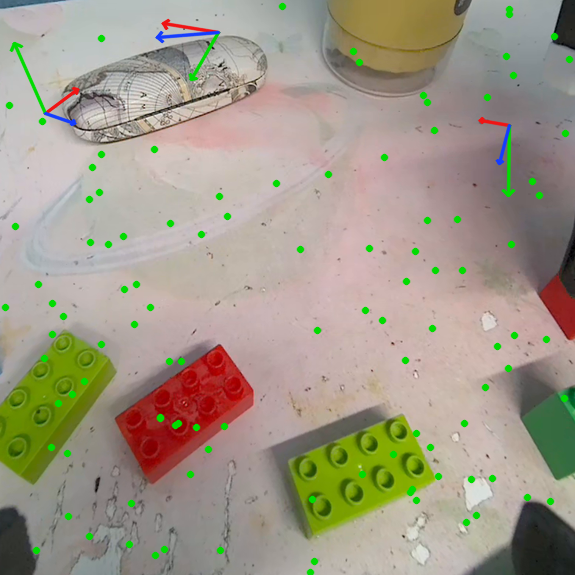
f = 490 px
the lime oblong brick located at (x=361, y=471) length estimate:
65 millimetres
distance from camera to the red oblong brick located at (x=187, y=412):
250 millimetres
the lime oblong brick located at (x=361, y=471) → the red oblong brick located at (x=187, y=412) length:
89 millimetres
